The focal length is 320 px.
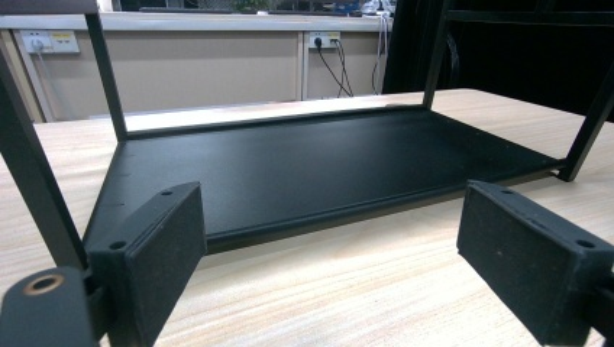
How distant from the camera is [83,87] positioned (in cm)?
128.6

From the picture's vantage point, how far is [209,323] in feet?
0.469

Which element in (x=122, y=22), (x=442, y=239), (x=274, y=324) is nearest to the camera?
(x=274, y=324)

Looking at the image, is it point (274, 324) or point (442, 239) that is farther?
point (442, 239)

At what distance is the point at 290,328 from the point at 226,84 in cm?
148.8

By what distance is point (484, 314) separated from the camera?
5.99 inches

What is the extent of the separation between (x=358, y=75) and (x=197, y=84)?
0.852 m

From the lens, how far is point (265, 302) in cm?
15.4

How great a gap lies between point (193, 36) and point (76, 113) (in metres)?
0.591

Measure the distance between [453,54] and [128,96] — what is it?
135.8 centimetres

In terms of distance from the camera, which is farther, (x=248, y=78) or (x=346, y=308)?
(x=248, y=78)

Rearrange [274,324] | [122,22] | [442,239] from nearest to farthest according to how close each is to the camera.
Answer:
1. [274,324]
2. [442,239]
3. [122,22]

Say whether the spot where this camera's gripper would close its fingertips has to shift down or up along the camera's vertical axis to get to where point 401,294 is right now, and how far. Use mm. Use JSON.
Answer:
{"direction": "down", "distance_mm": 55}

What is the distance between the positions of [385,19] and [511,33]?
2.324ft

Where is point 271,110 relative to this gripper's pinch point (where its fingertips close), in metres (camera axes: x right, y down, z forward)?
(-0.057, -0.093, 0.312)

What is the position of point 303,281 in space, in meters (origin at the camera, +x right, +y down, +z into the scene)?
(-0.002, 0.057, 0.167)

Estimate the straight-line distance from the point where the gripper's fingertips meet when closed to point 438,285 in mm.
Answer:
95

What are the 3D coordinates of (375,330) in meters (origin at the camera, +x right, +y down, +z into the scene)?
(0.032, 0.071, 0.143)

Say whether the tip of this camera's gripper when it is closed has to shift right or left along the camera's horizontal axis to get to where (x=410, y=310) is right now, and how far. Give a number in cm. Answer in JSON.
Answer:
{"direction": "right", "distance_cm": 4.1}

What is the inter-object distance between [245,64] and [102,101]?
639 mm

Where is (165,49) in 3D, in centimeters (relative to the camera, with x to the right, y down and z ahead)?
(-59.6, -52.8, 132.7)

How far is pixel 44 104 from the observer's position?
125.3 centimetres

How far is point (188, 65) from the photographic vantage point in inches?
54.83

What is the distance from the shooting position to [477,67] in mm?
1179

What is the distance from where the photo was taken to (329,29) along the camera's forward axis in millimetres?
1517

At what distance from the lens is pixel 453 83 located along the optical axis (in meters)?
1.231

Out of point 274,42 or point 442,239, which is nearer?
point 442,239
